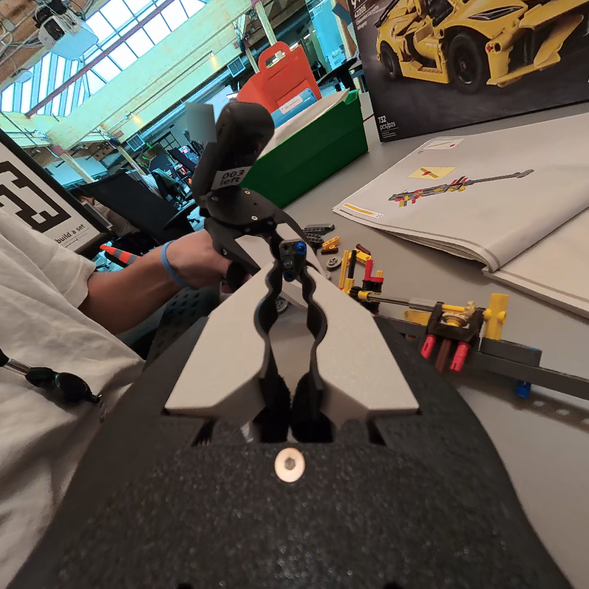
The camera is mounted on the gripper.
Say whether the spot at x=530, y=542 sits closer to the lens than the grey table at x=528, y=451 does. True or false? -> true
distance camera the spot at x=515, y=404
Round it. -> 12 cm
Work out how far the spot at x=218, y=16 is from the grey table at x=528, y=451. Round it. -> 742 cm
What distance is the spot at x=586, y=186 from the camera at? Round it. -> 17 cm
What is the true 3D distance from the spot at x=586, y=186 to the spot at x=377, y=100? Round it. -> 38 cm
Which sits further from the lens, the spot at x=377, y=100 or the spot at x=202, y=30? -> the spot at x=202, y=30
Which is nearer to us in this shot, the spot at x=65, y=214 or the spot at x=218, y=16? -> the spot at x=65, y=214
